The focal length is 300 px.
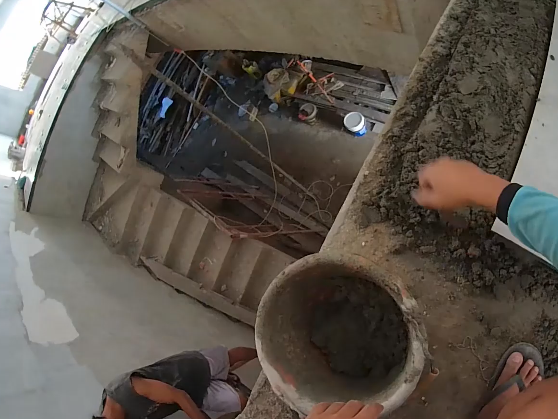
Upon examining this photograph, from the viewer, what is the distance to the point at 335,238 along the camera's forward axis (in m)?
0.65

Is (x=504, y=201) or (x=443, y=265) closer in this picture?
(x=504, y=201)

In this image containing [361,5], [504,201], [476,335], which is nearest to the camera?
[504,201]

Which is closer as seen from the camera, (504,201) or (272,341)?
(504,201)

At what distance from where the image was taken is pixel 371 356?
49.6 cm

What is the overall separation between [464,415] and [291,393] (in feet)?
1.26

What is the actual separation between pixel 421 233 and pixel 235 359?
146.0 cm

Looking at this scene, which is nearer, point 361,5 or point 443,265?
point 443,265

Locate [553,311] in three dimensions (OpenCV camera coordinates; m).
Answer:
(0.542, 0.186, 0.370)

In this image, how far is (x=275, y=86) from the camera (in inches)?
170.31

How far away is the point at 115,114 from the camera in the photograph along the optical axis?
8.519ft

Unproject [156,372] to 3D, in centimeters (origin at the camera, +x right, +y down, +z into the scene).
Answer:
(-64.7, 75.2, 120.4)

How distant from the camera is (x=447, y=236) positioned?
1.711 ft

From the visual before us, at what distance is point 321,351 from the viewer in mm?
556

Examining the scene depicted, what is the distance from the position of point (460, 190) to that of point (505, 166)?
215 mm

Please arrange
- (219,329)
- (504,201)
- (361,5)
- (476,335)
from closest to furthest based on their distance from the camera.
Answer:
1. (504,201)
2. (476,335)
3. (361,5)
4. (219,329)

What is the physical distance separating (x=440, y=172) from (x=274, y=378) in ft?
1.42

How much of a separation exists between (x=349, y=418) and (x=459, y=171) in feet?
1.20

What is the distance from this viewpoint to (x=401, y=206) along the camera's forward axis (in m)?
0.57

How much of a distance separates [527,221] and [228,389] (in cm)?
150.7

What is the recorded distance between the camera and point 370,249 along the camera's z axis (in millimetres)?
606

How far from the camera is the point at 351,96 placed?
4.02 metres

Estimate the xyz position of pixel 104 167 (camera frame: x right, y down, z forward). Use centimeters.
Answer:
(-195.5, -52.4, 284.4)
